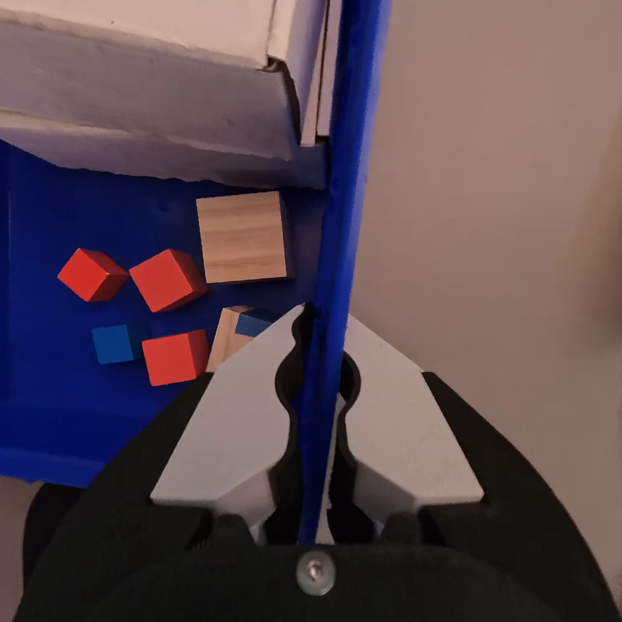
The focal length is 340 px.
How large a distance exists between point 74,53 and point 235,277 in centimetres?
8.7

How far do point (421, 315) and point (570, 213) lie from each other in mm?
100

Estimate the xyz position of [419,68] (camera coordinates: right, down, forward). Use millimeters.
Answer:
(59, -130, 194)

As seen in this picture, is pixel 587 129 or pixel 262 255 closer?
pixel 262 255

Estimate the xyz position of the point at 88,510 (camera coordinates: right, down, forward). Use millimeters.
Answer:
(-41, 37, 61)

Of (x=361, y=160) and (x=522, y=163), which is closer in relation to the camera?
(x=361, y=160)

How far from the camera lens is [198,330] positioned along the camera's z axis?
0.617 ft

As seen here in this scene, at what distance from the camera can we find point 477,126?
0.634ft

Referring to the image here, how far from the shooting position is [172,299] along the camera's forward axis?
0.18m

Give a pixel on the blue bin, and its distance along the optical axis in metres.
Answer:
(358, 108), 0.102 metres

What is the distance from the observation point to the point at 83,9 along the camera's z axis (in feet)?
0.30

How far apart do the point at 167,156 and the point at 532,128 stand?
19.1 cm

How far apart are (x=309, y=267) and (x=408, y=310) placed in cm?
6.4

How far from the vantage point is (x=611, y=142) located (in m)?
0.19

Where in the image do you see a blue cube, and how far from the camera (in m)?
(114, 341), 0.183 m

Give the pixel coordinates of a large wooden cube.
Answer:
[243, 235]

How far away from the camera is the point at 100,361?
185 mm

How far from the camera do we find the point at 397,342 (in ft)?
0.66

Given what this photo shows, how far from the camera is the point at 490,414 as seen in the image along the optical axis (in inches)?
7.87
